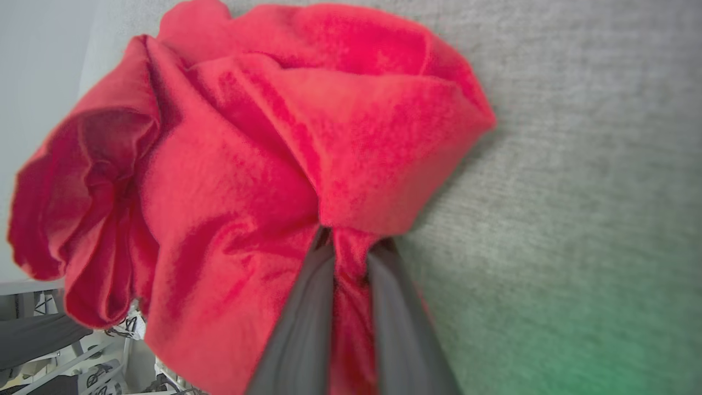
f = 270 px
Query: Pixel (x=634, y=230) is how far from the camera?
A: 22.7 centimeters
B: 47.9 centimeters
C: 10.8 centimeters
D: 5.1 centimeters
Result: D
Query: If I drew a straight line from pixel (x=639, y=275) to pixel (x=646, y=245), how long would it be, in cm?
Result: 0.7 centimeters
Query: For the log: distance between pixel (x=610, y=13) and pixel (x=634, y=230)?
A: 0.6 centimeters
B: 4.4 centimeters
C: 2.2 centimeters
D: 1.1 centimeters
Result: B
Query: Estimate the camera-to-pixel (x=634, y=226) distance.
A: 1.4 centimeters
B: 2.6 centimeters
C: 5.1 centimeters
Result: C
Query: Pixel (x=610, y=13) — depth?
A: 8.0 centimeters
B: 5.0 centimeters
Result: B
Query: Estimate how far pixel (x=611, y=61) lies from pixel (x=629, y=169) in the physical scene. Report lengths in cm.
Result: 2.2 centimeters
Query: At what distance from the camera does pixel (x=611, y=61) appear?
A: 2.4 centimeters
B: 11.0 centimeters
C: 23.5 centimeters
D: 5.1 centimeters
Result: D
